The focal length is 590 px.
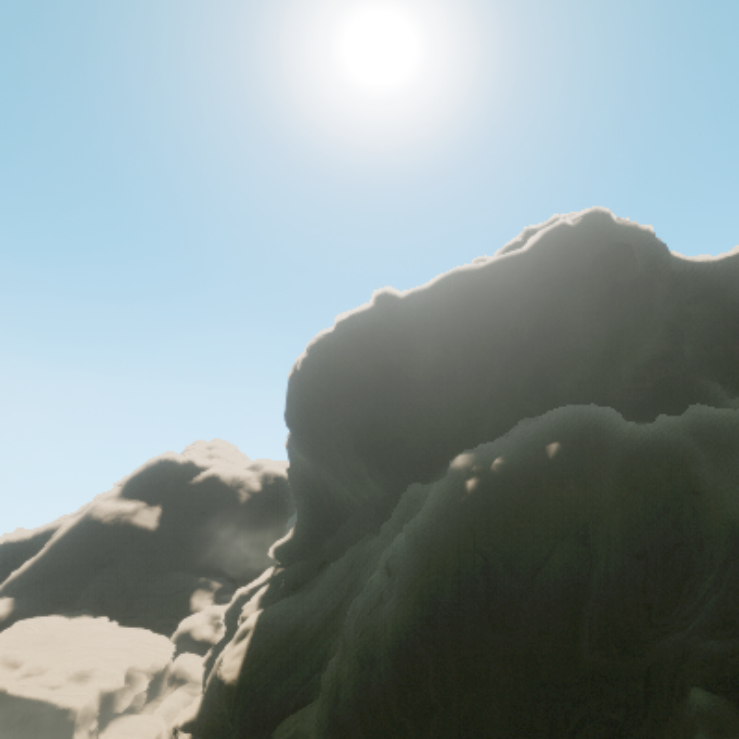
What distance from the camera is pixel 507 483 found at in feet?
89.9

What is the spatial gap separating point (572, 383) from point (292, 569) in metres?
30.8

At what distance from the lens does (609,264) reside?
1867 inches

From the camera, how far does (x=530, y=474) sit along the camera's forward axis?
1074 inches

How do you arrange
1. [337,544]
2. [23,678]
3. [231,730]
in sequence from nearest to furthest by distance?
[231,730]
[337,544]
[23,678]

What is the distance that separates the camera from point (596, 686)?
2637 cm

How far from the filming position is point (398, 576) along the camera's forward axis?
94.3 feet

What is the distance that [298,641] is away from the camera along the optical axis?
4526cm

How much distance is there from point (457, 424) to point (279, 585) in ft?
78.2

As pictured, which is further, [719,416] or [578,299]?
[578,299]

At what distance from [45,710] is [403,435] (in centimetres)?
5267

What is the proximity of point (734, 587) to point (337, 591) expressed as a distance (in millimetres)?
28388

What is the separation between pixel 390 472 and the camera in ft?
163

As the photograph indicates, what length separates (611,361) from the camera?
4650 centimetres

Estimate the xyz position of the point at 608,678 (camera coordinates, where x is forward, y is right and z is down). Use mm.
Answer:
(26025, 10457, 13315)

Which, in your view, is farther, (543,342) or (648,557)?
(543,342)

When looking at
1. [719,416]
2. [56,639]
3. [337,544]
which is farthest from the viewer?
[56,639]

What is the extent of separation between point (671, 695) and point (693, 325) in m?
36.6

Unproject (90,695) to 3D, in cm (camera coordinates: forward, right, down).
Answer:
(7284, -3110, 3653)

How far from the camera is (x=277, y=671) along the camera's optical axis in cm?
4408

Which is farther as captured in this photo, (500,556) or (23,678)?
(23,678)

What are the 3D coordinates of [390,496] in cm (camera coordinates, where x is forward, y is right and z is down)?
(5088, 206, 1056)

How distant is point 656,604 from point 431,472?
77.7 ft
